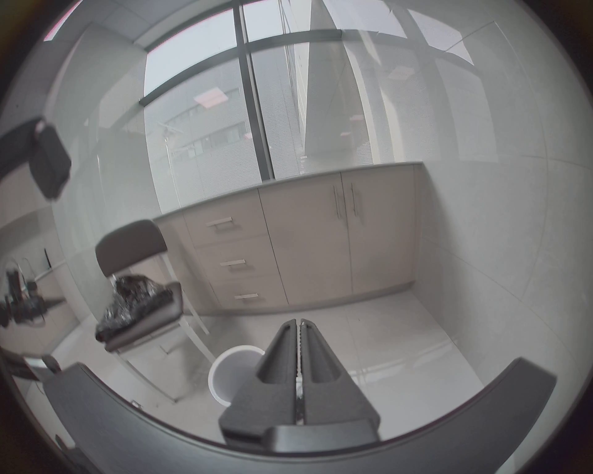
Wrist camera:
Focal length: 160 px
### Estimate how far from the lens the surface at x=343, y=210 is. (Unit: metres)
0.71 m

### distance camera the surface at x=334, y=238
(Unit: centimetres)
76 cm

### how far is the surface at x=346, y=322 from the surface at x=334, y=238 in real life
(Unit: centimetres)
49 cm

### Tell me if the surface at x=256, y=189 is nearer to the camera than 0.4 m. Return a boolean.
False

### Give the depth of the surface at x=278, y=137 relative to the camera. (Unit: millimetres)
1025 mm

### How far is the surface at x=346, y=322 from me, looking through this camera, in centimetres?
81 cm

